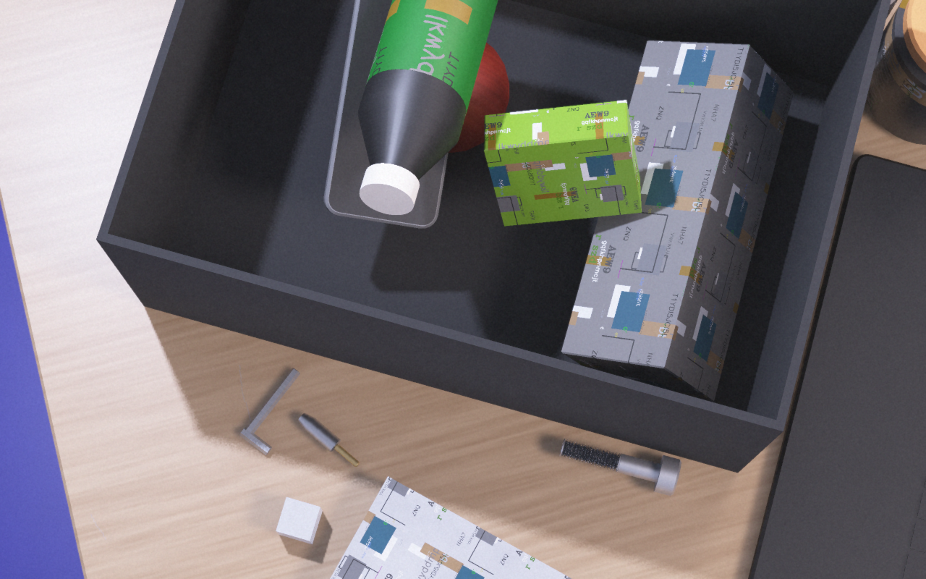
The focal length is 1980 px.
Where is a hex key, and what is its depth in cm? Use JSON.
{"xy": [265, 411], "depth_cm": 121.1}
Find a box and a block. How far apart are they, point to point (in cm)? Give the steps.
Box: at (686, 221), depth ~ 114.9 cm
Block: at (299, 520), depth ~ 118.1 cm
Offset in the image plane ~ 28.8 cm
Depth offset = 118.1 - 114.9 = 3.2 cm
Straight-line distance = sqrt(offset in the image plane**2 + depth offset**2) = sqrt(28.8**2 + 3.2**2) = 29.0 cm
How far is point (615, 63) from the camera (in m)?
1.264
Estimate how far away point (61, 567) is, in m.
1.871
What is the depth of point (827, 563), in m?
1.186
